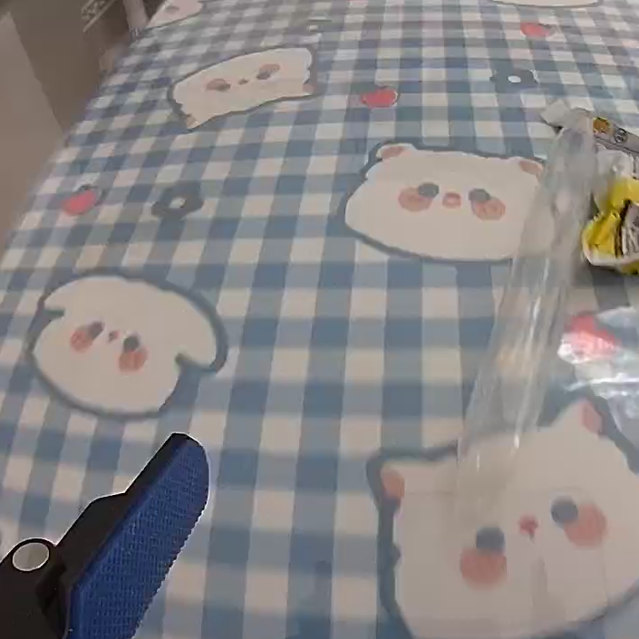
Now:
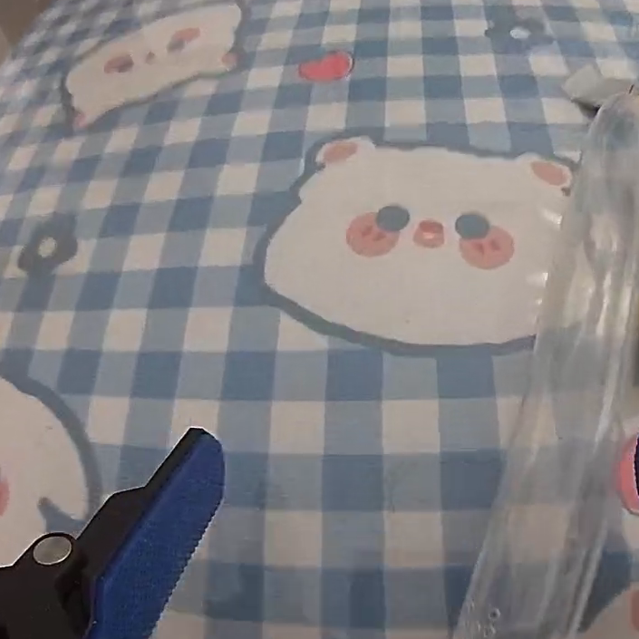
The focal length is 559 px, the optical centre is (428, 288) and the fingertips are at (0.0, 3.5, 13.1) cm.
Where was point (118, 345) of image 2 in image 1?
[241, 260]
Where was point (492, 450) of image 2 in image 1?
[490, 317]
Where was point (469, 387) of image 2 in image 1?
[476, 282]
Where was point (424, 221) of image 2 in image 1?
[448, 192]
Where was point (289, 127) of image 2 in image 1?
[356, 134]
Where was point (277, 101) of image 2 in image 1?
[346, 118]
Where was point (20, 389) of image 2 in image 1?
[160, 288]
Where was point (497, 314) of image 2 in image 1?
[494, 244]
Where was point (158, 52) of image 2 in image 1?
[249, 79]
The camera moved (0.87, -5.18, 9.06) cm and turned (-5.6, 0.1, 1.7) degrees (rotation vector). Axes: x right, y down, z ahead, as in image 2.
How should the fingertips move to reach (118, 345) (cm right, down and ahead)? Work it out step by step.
Same point in image 1: (241, 260)
Lens distortion: significant, but it mostly cancels in the depth
With the camera's turn undone = (241, 260) rotated by (5.6, -0.1, -1.7) degrees = (237, 210)
Disparity in y = 210 - 345 = -135 px
Pixels from centre = 210 - 288 = -78 px
Depth = (focal length * move down - pixels from centre * move ahead) / disparity = (559 * (-5.18) - (-78) * 9.06) / (-135) = (-2895.62 - (-706.68)) / (-135) = -2188.94 / (-135) = 16.2 cm
Right of the camera ≈ -10.1 cm
Down from the camera ≈ 1.9 cm
From the fingertips = (right, down, depth) - fingertips = (-10.1, 1.9, 16.2) - (0.0, 3.5, 13.1) = (-10.1, -1.6, 3.1) cm
Would the fingertips close on that exact spot? no
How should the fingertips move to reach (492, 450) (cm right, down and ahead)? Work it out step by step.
Same point in image 1: (490, 317)
Lens distortion: small
With the camera's turn undone = (490, 317) rotated by (5.6, -0.1, -1.7) degrees = (489, 260)
Disparity in y = 260 - 450 = -190 px
Pixels from centre = 260 - 288 = -28 px
Depth = (focal length * move down - pixels from centre * move ahead) / disparity = (559 * (-5.18) - (-28) * 9.06) / (-190) = (-2895.62 - (-253.68)) / (-190) = -2641.94 / (-190) = 13.9 cm
Right of the camera ≈ 1.6 cm
Down from the camera ≈ 4.2 cm
From the fingertips = (right, down, depth) - fingertips = (1.6, 4.2, 13.9) - (0.0, 3.5, 13.1) = (1.6, 0.7, 0.8) cm
Would the fingertips close on that exact spot? maybe
